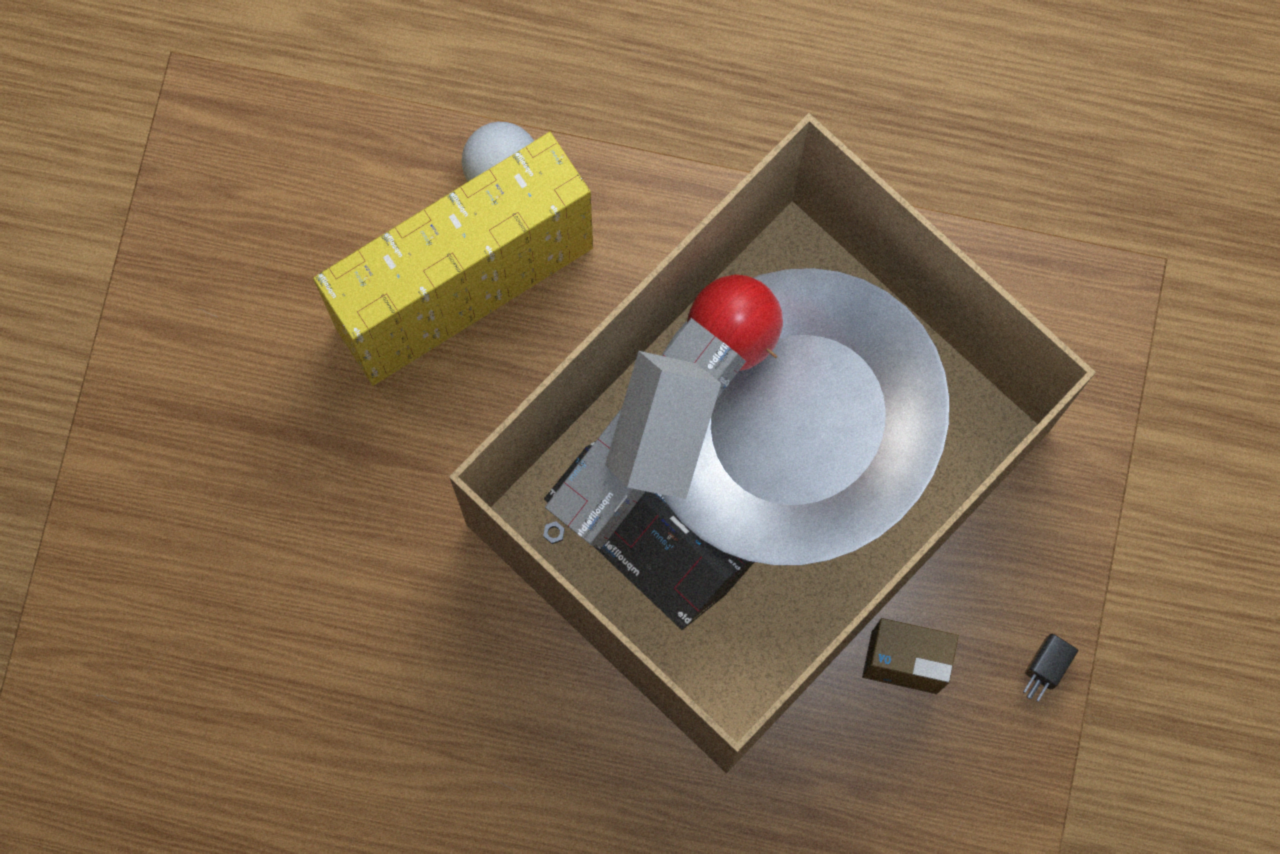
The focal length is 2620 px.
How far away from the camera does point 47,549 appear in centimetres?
219.5

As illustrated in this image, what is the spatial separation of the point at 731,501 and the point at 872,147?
1137mm

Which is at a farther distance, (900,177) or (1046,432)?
(900,177)

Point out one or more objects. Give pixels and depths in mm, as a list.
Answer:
- plate (821, 427): 2108 mm
- block (662, 425): 1981 mm

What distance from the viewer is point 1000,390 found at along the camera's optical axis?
2.22m

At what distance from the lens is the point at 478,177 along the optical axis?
208.8 cm

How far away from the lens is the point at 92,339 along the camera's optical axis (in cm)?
309.7

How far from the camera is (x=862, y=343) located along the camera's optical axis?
211.7 cm

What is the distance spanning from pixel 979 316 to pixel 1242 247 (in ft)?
3.68

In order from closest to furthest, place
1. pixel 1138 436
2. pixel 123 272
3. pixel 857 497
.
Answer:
pixel 857 497, pixel 123 272, pixel 1138 436

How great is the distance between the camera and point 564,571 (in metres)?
2.19

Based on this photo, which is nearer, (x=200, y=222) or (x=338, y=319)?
(x=338, y=319)

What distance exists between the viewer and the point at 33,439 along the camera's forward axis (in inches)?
120.94

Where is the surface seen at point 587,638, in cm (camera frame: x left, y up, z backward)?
(4.3, -17.4, -216.3)

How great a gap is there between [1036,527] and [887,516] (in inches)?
7.88

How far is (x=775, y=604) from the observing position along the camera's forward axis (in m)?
2.19

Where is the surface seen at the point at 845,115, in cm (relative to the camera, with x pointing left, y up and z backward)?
(-24.7, 37.5, -315.8)

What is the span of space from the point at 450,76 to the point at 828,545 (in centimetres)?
127.3
